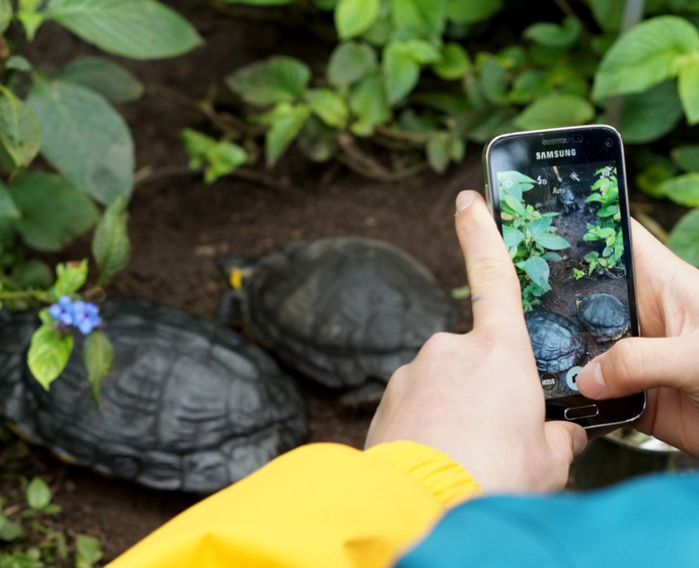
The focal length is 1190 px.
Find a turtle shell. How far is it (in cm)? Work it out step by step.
Position in the image: (344, 308)
Edges: (241, 302), (456, 314)
Apparent size = √((456 − 241)² + (314 − 302)²) = 215 px
True size ≈ 18.5 cm
Depth = focal length × true size ÷ apparent size = 1190 × 18.5 ÷ 215 = 102.4 cm
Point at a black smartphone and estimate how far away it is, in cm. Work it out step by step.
Position in the image: (568, 257)
Edges: (550, 129), (593, 427)
Apparent size = √((593 − 550)² + (427 − 129)²) = 301 px
True size ≈ 14.5 cm
Depth = focal length × true size ÷ apparent size = 1190 × 14.5 ÷ 301 = 57.3 cm
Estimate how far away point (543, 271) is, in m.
0.57
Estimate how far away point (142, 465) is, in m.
0.89
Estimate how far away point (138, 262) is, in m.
1.10
